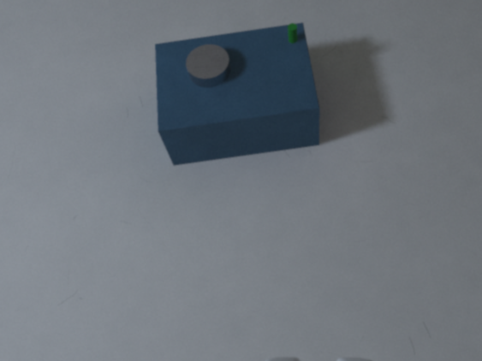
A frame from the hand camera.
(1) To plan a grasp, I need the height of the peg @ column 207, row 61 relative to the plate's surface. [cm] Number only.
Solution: 0.9
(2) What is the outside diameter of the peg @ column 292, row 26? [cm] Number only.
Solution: 0.6
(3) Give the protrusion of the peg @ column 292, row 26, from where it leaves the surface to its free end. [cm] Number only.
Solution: 1.2
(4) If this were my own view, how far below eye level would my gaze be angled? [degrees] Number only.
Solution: 61
